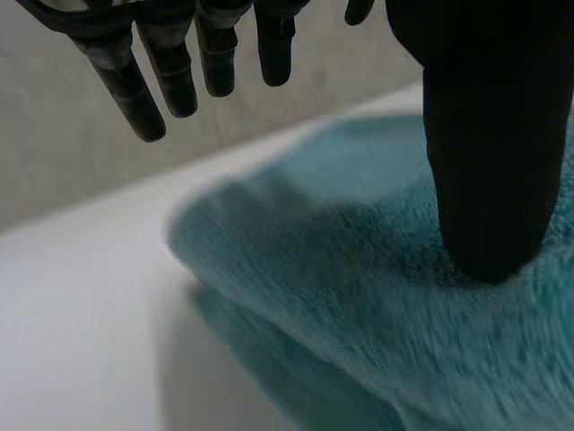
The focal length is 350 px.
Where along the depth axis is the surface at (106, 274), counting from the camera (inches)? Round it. 16
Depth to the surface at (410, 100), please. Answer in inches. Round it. 28
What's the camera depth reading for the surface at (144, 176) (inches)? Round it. 24
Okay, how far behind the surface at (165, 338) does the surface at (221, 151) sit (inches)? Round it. 13
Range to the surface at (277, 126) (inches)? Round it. 26
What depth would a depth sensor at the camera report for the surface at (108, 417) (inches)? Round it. 11
